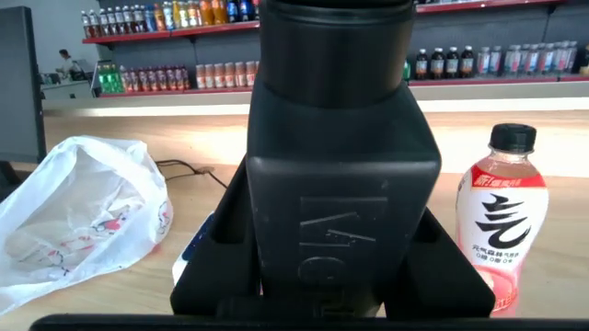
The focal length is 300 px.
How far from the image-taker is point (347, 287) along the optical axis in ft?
0.257

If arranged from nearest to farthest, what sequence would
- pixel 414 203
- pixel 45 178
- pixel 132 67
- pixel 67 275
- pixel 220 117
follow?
pixel 414 203 → pixel 67 275 → pixel 45 178 → pixel 220 117 → pixel 132 67

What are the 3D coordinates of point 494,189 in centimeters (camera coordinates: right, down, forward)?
(15.9, 1.9, 23.9)

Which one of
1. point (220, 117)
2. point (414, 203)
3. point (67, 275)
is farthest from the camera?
point (220, 117)

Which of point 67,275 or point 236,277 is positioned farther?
point 67,275

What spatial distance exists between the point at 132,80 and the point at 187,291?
8.424 ft

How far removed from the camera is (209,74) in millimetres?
2096

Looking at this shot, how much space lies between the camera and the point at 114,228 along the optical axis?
520 millimetres

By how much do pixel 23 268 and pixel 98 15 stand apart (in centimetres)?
204.0

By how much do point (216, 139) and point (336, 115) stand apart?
0.698m

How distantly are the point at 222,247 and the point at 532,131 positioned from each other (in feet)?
0.840

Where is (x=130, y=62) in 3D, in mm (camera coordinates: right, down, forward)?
(-1281, -799, 2331)

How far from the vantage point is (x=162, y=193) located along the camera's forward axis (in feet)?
1.695

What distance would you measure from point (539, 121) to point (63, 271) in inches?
30.97

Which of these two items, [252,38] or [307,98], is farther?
[252,38]

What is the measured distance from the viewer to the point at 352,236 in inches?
2.58

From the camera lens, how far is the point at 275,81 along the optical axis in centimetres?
6.3

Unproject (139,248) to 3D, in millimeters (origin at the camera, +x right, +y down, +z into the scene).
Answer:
(-226, 121, 438)

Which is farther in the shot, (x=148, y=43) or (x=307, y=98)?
(x=148, y=43)

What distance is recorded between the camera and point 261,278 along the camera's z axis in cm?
7.8

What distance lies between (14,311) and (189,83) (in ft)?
6.584

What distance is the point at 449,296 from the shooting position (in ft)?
0.220

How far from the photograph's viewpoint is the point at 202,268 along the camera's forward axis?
2.86 inches
